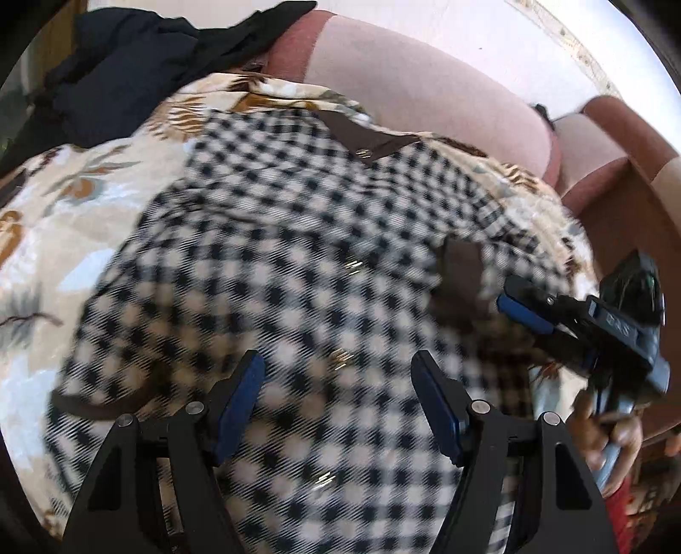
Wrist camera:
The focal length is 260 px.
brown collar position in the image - [362, 136]
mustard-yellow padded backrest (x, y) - mustard-yellow padded backrest not found
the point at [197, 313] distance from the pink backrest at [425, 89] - 56.1 centimeters
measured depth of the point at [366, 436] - 15.8 centimeters
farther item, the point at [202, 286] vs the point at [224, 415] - the point at [202, 286]
